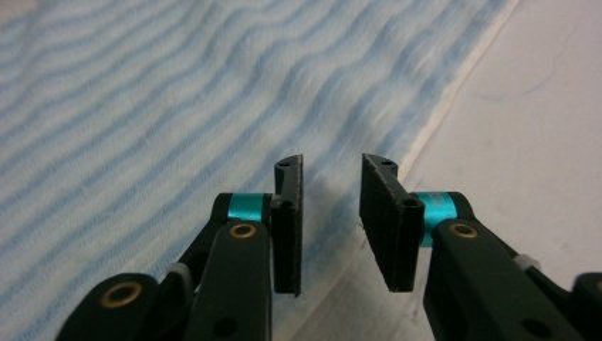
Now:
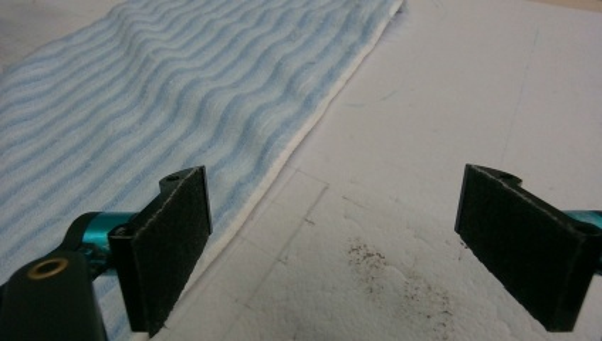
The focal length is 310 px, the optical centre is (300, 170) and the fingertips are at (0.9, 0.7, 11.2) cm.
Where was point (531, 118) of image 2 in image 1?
out of view
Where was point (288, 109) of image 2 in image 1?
[405, 95]
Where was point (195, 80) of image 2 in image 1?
[279, 41]
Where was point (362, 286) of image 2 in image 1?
out of view
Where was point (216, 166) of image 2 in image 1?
[314, 167]
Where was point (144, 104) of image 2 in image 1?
[210, 67]
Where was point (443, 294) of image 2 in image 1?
out of view
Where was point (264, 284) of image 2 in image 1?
out of view
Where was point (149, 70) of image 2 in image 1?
[218, 21]
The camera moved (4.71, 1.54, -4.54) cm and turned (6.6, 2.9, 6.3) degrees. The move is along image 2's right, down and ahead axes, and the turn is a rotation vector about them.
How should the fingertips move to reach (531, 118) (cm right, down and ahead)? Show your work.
Match in image 1: out of view, so can't triangulate
Estimated depth ≈ 18.3 cm
Right of the camera ≈ 13.8 cm
Down from the camera ≈ -3.1 cm
From the fingertips = (right, down, depth) − fingertips = (13.8, -3.1, 18.3) − (0.9, 0.7, 11.2) = (12.9, -3.8, 7.1) cm
Between the fingers? no
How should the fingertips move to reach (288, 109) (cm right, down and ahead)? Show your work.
Match in image 1: (405, 95)
Lens distortion: small
With the camera's turn undone = (405, 95) rotated by (-6.6, -2.9, -6.3) degrees = (379, 123)
Disparity in x = 379 − 288 = 91 px
Pixels from centre = 379 − 300 = 79 px
Depth = (focal length × move right − pixels from centre × move ahead) ÷ disparity = (310 × 4.71 − 79 × (-4.54)) ÷ 91 = (1460.1 − (-358.66)) ÷ 91 = 1818.76 ÷ 91 = 20.0 cm
Right of the camera = (x − centre x) × depth ÷ focal length = (288 − 300) × 20.0 ÷ 310 = -0.8 cm
Down from the camera = (y − centre y) × depth ÷ focal length = (109 − 170) × 20.0 ÷ 310 = -3.9 cm
From the fingertips = (right, down, depth) − fingertips = (-0.8, -3.9, 20.0) − (0.9, 0.7, 11.2) = (-1.7, -4.6, 8.8) cm
Between the fingers? no
